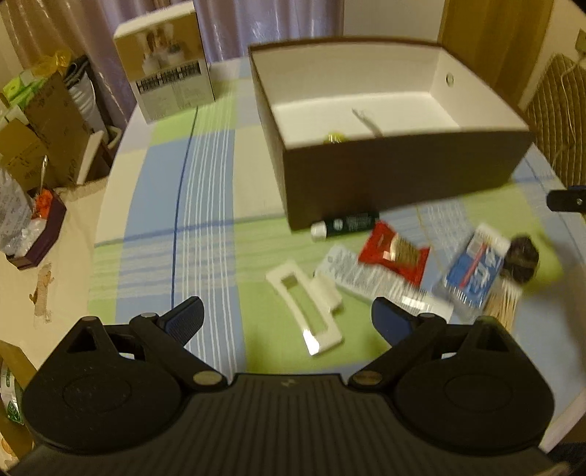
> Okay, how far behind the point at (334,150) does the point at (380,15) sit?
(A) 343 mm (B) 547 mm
(B)
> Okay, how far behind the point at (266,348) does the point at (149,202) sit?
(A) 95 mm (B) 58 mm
(A)
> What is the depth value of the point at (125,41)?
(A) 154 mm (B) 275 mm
(B)
